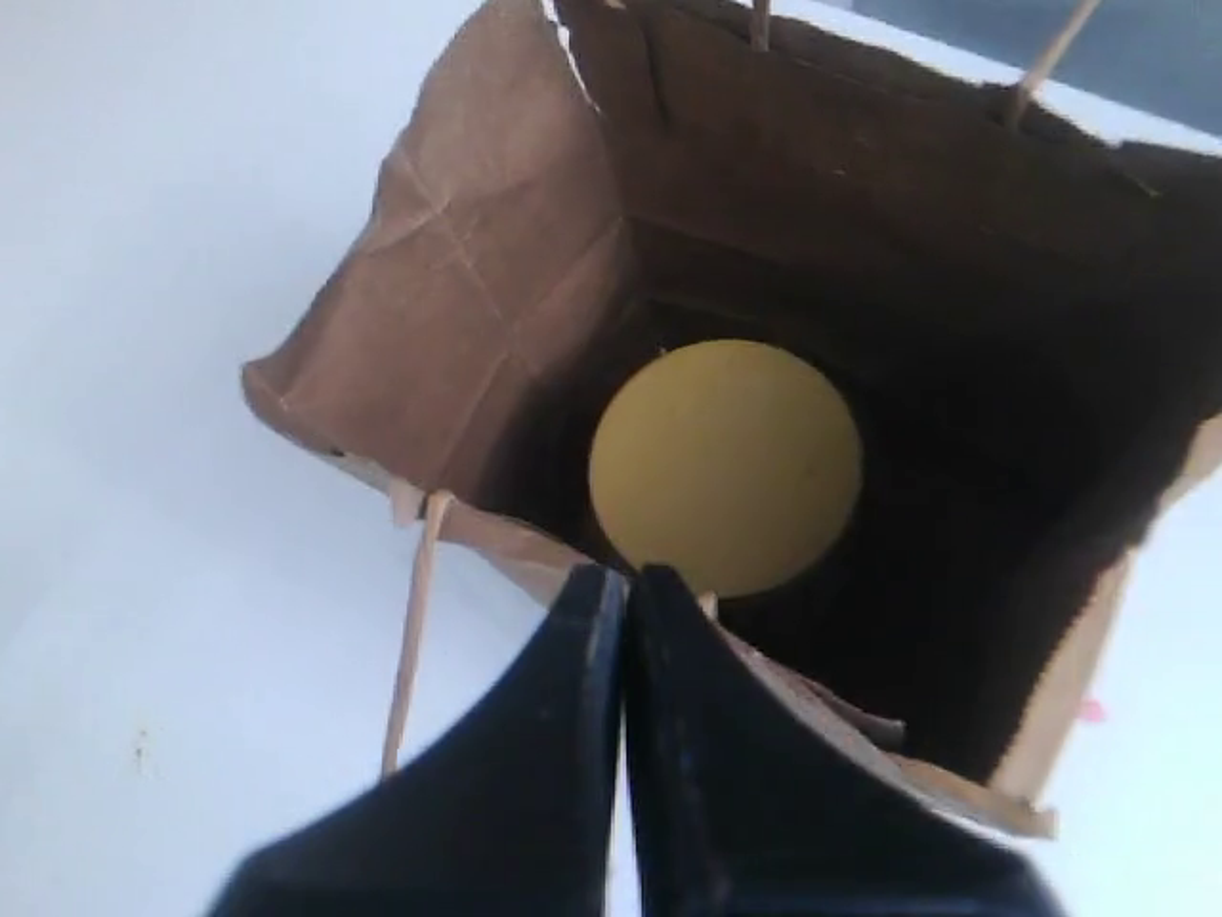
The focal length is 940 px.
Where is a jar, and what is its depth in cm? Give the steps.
Location: (726, 495)
Edge pixels: (602, 414), (849, 516)
Apparent size = sqrt((849 - 602)**2 + (516 - 414)**2) = 267 px
Real size ~ 8.8 cm
Depth = focal length * real size / apparent size = 940 * 8.8 / 267 = 31.0 cm
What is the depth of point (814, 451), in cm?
30.5
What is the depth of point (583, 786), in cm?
6.8
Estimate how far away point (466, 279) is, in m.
0.292
